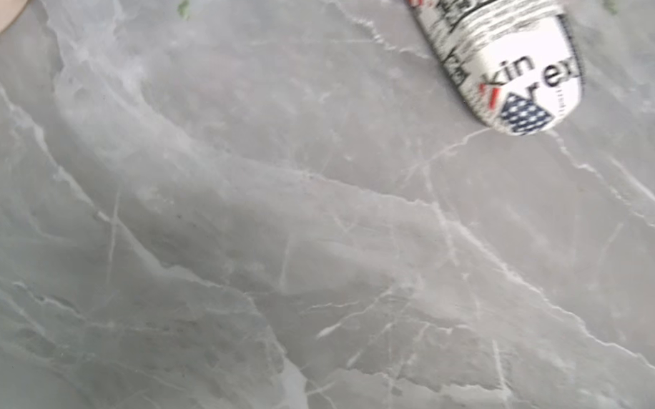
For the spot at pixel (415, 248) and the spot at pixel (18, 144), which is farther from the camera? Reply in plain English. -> Seen from the camera, of the spot at pixel (415, 248) and the spot at pixel (18, 144) the further one is the spot at pixel (415, 248).
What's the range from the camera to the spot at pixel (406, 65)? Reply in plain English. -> The depth of the spot at pixel (406, 65) is 10.0 inches.
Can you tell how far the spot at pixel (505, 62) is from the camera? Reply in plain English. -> The range from the camera to the spot at pixel (505, 62) is 9.0 inches.
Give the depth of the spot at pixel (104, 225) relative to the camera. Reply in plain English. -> The distance between the lens and the spot at pixel (104, 225) is 6.9 inches.
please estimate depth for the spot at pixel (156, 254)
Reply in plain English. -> From the viewpoint of this photo, the spot at pixel (156, 254) is 6.9 inches away.
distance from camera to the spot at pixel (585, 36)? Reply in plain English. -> The range from the camera to the spot at pixel (585, 36) is 12.3 inches.
